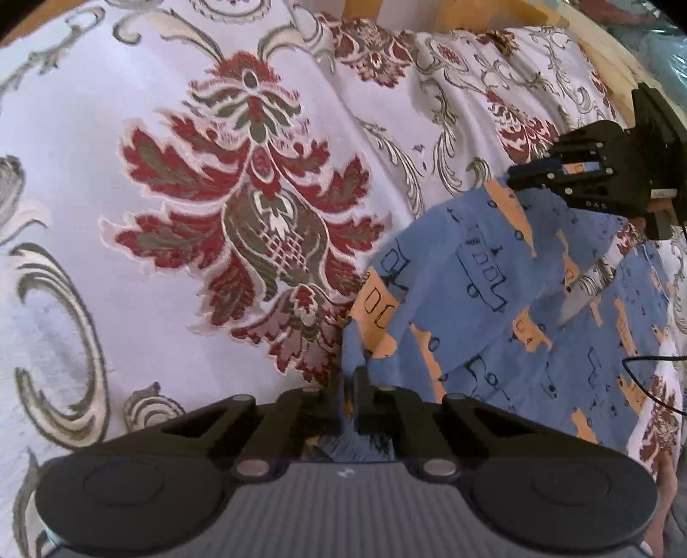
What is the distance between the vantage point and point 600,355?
0.28 m

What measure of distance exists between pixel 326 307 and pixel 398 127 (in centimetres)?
20.4

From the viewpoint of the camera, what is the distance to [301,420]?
0.09 metres

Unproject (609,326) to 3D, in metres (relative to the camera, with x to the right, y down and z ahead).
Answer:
(0.330, 0.036, 0.297)

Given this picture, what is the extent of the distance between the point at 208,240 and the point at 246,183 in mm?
38

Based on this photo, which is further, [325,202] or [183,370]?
[325,202]

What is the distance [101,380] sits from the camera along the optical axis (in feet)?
0.28

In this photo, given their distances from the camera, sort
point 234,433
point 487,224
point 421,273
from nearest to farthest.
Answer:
point 234,433, point 421,273, point 487,224

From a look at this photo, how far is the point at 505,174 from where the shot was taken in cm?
28.5

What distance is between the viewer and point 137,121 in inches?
4.01

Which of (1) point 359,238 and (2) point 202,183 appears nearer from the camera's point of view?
(2) point 202,183

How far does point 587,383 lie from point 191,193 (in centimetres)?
37.9

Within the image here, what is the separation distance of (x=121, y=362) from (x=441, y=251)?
0.659 feet

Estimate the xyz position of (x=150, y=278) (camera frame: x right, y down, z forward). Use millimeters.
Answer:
(-75, -7, 104)

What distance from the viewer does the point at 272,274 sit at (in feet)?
0.50

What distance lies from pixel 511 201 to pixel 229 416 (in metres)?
0.31

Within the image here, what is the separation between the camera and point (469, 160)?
29.0 centimetres

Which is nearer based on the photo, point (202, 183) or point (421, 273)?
point (202, 183)

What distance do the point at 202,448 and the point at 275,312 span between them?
3.58 inches

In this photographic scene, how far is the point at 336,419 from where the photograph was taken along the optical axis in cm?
9.2

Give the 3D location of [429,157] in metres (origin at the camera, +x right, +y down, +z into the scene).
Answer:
(0.080, -0.137, 0.283)

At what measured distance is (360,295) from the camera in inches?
7.23

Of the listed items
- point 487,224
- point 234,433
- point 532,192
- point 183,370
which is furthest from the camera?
point 532,192
